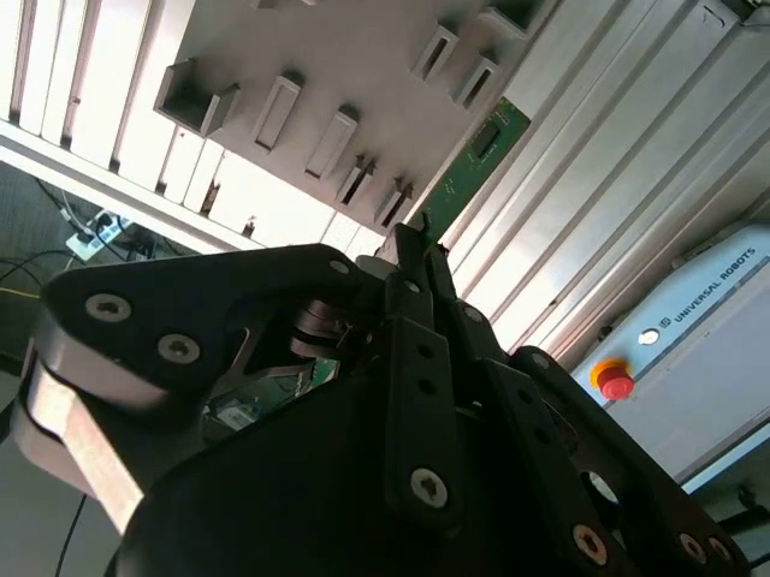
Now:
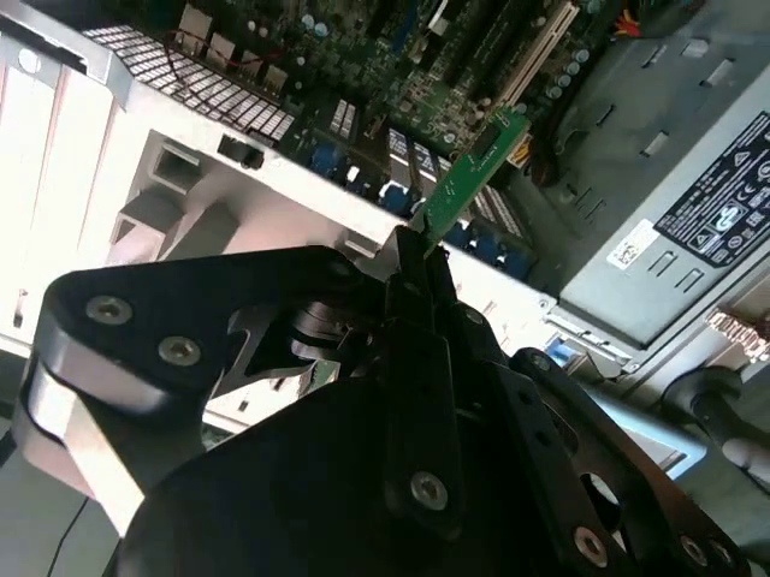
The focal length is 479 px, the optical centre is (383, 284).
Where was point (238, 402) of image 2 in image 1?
hidden
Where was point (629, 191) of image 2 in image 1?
out of view
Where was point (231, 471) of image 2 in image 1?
on the gripper
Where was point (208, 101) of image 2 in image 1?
out of view
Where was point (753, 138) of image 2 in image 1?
out of view
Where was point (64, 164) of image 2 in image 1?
out of view
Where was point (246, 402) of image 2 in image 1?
hidden
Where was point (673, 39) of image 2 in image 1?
out of view
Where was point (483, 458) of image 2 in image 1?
on the gripper
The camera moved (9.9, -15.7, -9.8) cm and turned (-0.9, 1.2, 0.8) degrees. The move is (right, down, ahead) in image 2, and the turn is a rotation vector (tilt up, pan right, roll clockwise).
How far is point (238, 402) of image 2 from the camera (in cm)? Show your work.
Same point in image 1: hidden, so can't triangulate
Depth ≈ 52.9 cm
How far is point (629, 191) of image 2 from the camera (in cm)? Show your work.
Same point in image 1: out of view, so can't triangulate
Depth ≈ 23.8 cm
